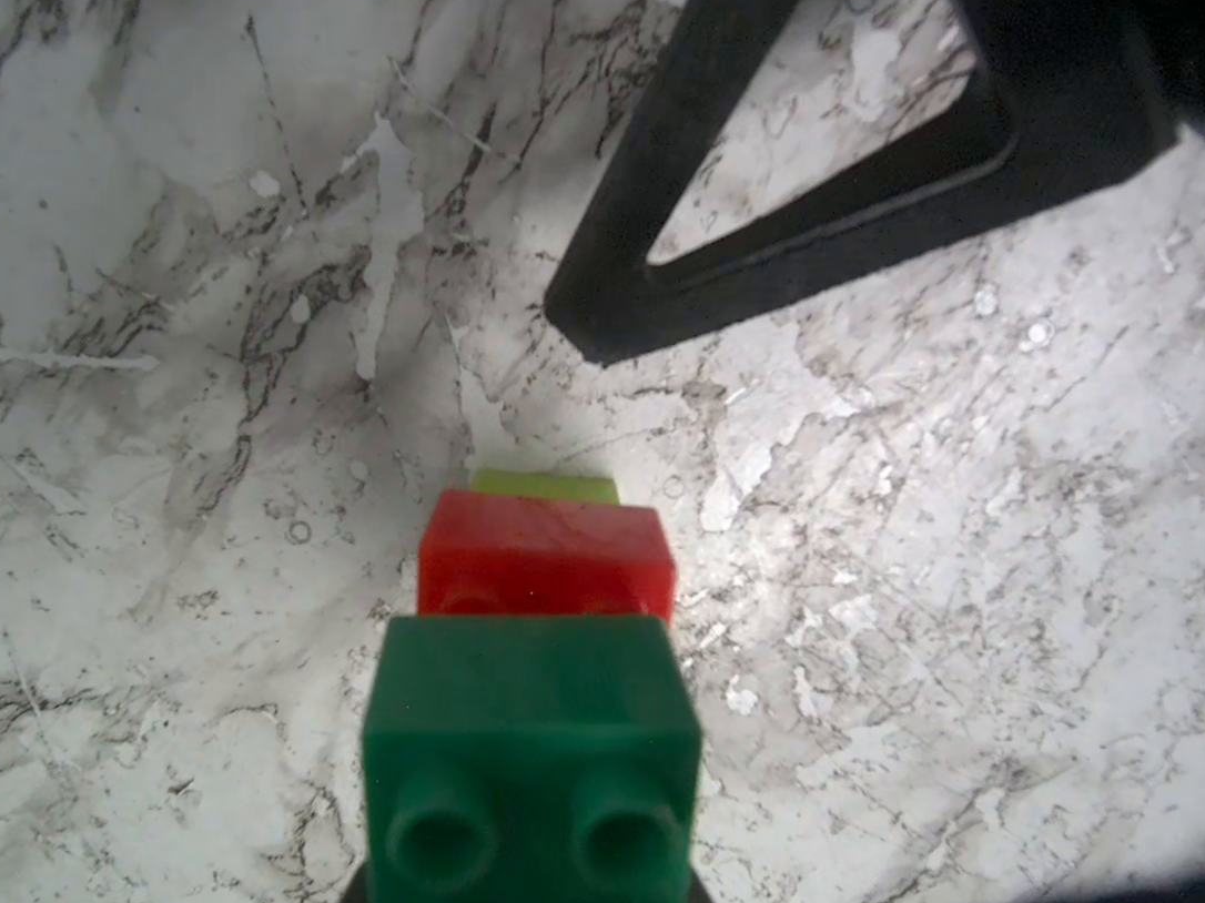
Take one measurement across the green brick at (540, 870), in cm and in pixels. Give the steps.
True span ≈ 2.9 cm
Endpoints: (368, 870), (688, 870)
Apparent span = 688 − 368 = 320 px
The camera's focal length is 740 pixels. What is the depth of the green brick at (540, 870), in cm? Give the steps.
Distance = focal length × true span ÷ apparent span = 740 × 2.9 ÷ 320 = 6.7 cm
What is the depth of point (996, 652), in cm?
17.1
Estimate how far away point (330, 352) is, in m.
0.152
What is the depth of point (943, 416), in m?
0.153
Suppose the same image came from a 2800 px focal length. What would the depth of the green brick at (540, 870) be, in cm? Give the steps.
Distance = focal length × true span ÷ apparent span = 2800 × 2.9 ÷ 320 = 25.4 cm
